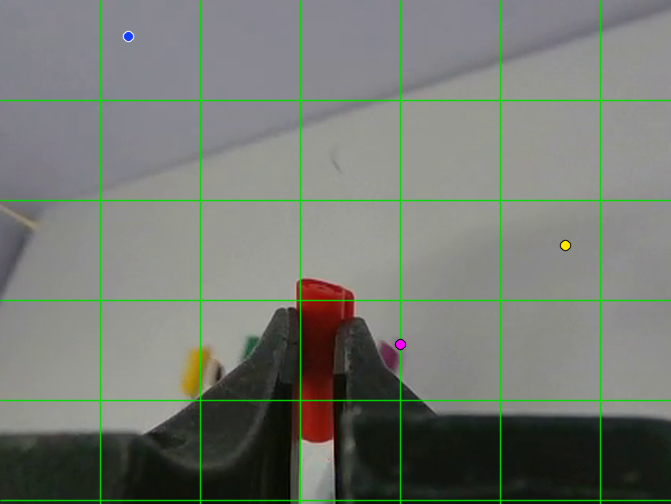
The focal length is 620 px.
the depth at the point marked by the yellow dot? I'd say 14.9 inches.
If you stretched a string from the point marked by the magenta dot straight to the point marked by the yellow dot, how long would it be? Close to 4.9 inches.
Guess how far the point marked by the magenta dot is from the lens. Looks like 16.1 inches.
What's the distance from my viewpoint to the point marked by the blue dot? 21.3 inches or so.
